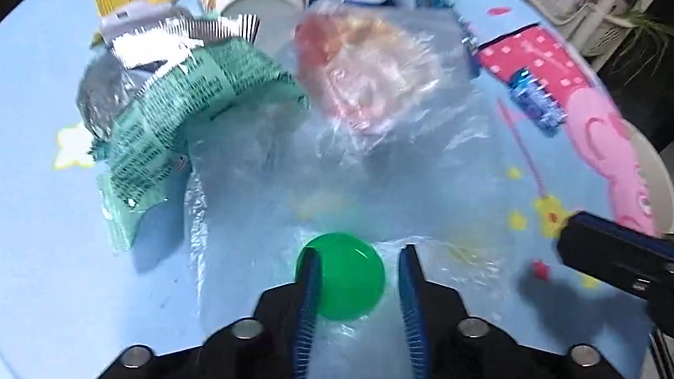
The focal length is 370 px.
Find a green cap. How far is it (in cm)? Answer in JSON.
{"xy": [351, 268], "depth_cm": 14.0}
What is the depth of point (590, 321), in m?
0.166
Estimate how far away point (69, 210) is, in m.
0.140
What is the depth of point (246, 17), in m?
0.138
